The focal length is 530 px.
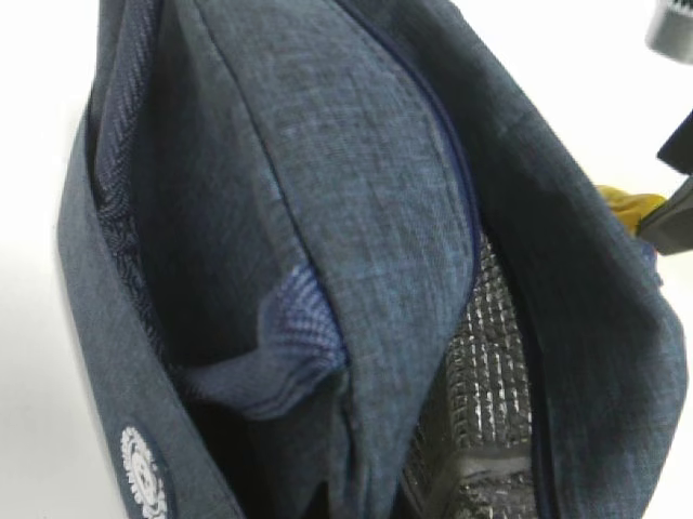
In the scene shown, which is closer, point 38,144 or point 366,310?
point 366,310

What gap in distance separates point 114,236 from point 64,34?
0.261 meters

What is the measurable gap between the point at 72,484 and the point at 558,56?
53.1 centimetres

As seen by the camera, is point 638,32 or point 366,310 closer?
point 366,310

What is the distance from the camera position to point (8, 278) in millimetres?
266

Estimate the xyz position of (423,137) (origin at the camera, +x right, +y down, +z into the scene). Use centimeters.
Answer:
(1.8, -2.4, 12.4)

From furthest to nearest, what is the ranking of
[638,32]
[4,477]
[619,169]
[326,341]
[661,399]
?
[638,32], [619,169], [4,477], [661,399], [326,341]

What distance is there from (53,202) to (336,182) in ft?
0.800

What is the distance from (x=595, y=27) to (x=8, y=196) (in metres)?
0.583

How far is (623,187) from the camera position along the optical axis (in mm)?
448

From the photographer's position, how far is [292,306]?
103mm

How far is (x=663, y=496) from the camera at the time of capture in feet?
0.995

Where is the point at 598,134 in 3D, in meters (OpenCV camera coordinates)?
(0.225, -0.096, 0.480)

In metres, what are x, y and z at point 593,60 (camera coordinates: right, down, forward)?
(0.252, -0.186, 0.549)

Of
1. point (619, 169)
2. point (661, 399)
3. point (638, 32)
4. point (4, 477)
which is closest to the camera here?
point (661, 399)

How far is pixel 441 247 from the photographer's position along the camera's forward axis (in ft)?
0.383

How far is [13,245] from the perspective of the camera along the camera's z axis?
276 millimetres

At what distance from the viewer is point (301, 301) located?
103mm

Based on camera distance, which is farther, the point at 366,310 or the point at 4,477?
the point at 4,477

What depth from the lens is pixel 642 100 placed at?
0.534 m

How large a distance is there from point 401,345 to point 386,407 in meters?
0.012

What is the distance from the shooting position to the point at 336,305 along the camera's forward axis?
102 mm

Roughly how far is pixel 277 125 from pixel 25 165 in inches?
9.98
